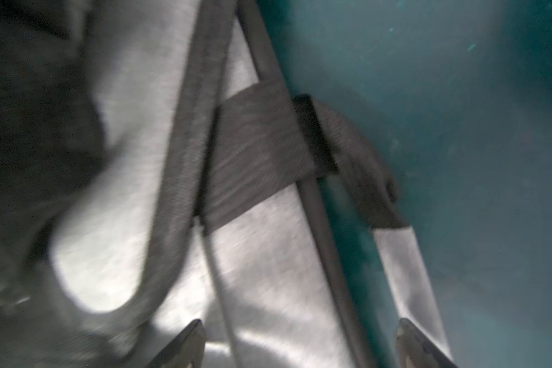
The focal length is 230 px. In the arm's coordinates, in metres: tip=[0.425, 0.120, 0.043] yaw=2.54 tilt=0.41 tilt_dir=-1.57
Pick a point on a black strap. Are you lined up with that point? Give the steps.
Black strap: pixel (262, 150)
Where the gripper would land: (291, 336)
Gap right in the image ≈ -0.010 m
Gap up in the image ≈ 0.069 m
Image right, in the arm's axes = (cos(yaw), sin(yaw)) = (cos(2.54), sin(2.54)) = (-0.824, 0.566)
Image up, in the arm's axes = (-sin(yaw), cos(yaw)) = (-0.566, -0.824)
Move = gap right × image right + gap up × image up = -0.010 × (-0.824, 0.566) + 0.069 × (-0.566, -0.824) = (-0.031, -0.063) m
New position = tip + move = (0.425, 0.120) + (-0.031, -0.063) = (0.394, 0.057) m
Length of the move = √((-0.031)² + (-0.063)²) = 0.070 m
Lined up (within 0.02 m)? 0.070 ≥ 0.02, so no
